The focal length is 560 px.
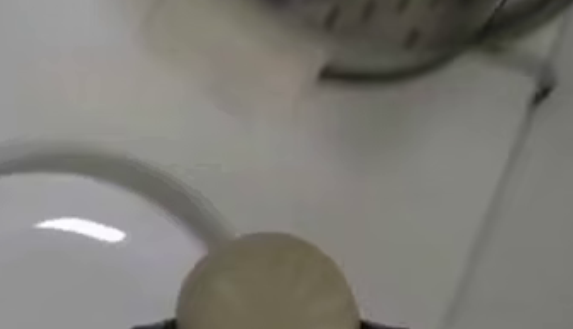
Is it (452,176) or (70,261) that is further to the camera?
(452,176)

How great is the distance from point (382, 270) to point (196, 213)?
182 millimetres

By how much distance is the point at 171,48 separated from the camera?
39.5 cm

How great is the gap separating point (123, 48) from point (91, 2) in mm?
42

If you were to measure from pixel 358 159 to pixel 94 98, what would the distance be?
23.4 centimetres

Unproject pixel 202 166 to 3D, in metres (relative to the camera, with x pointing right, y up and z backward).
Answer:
(-0.071, -0.002, -0.459)

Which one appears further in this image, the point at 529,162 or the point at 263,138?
the point at 529,162

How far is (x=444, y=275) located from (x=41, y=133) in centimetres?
38.2

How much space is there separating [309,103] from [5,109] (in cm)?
24.6

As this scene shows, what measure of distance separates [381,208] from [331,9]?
0.747ft

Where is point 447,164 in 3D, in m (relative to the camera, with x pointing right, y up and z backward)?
(0.151, -0.001, -0.543)

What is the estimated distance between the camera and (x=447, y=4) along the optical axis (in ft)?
1.161

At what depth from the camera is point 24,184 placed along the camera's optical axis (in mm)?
393

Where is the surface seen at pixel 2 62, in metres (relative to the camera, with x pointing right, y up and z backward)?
(-0.213, 0.077, -0.408)

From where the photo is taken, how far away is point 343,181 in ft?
1.653

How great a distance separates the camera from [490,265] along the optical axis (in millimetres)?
548

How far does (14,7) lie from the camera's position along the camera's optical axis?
412mm

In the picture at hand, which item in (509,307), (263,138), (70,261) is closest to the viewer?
(70,261)

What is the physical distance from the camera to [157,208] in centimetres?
43.8

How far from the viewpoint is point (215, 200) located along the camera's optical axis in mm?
462

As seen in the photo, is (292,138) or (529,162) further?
(529,162)

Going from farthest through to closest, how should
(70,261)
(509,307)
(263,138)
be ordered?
(509,307)
(263,138)
(70,261)

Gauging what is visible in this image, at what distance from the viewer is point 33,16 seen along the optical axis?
0.416 m
